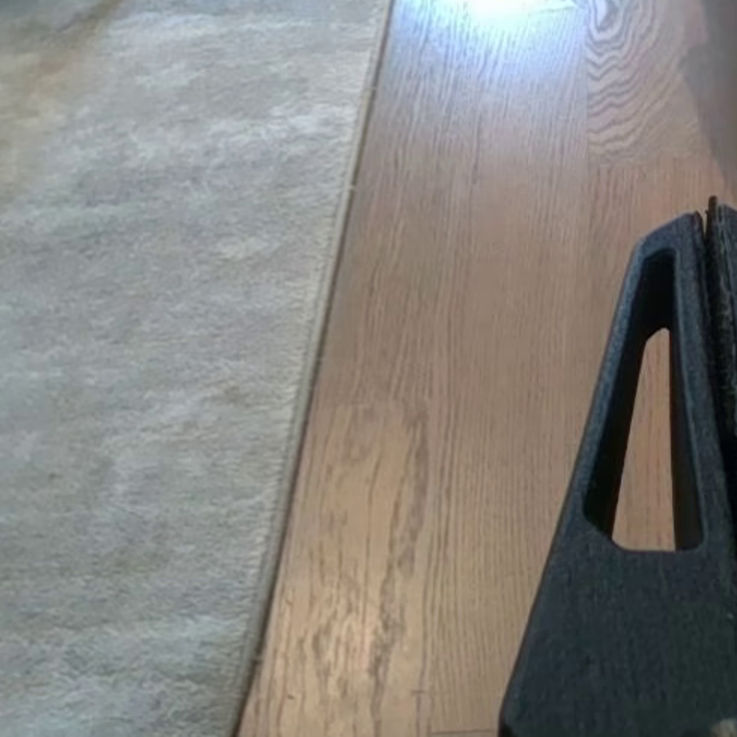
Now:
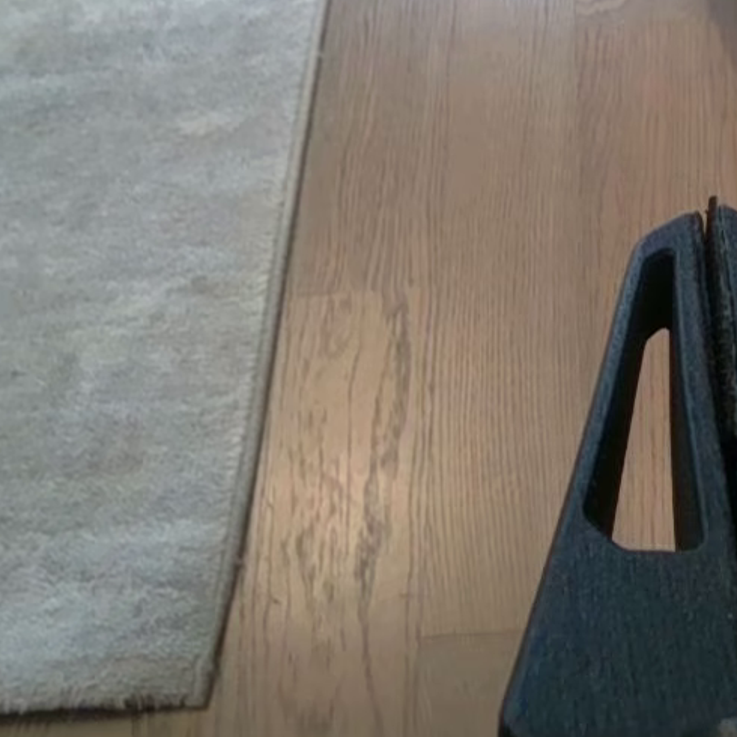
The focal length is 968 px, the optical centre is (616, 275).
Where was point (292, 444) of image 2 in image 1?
[313, 545]
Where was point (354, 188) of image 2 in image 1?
[380, 308]
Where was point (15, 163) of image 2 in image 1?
[66, 283]
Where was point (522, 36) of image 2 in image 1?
[539, 173]
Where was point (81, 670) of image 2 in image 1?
out of view
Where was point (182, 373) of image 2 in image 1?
[211, 477]
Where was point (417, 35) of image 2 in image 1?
[443, 171]
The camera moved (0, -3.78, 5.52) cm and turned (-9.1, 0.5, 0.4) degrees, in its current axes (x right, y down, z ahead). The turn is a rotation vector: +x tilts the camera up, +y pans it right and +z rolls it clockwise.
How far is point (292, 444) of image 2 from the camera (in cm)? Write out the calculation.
Match in image 1: (313, 545)
Lens distortion: small
Corrected for the turn = (313, 545) rotated by (9.1, -0.5, -0.4) degrees = (314, 388)
Shift in y = 388 - 444 = -56 px
Pixels from centre = 388 - 275 = 113 px
Depth = (focal length × move down - pixels from centre × move ahead) / shift = (968 × (-3.78) - 113 × 5.52) / (-56) = (-3659.04 - 623.76) / (-56) = -4282.8 / (-56) = 76.5 cm
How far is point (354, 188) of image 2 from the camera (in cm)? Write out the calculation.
Match in image 1: (380, 308)
Lens distortion: small
Corrected for the turn = (380, 308) rotated by (9.1, -0.5, -0.4) degrees = (369, 155)
Shift in y = 155 - 188 = -33 px
Pixels from centre = 155 - 275 = -120 px
Depth = (focal length × move down - pixels from centre × move ahead) / shift = (968 × (-3.78) - (-120) × 5.52) / (-33) = (-3659.04 - (-662.4)) / (-33) = -2996.64 / (-33) = 90.8 cm
